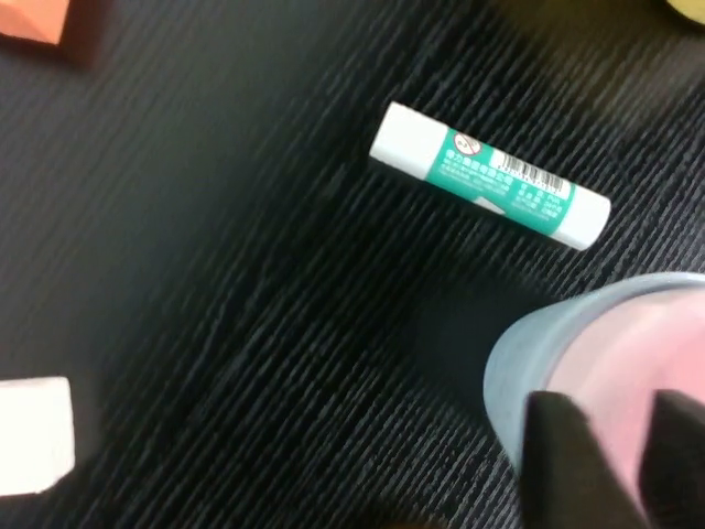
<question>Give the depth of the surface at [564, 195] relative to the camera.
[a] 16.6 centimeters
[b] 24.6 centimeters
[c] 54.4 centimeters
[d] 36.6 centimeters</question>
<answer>b</answer>
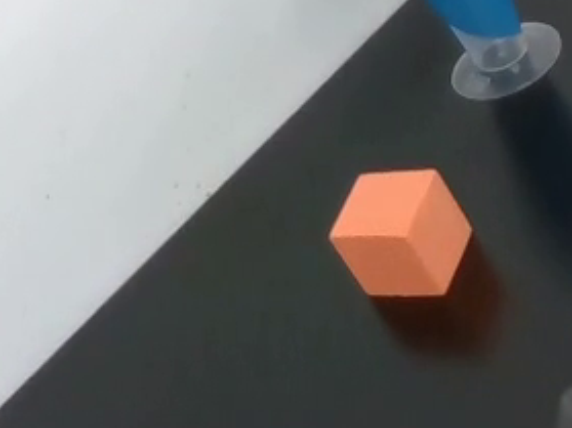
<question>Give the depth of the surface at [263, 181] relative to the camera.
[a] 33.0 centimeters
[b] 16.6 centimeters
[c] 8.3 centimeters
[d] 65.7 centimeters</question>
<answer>d</answer>
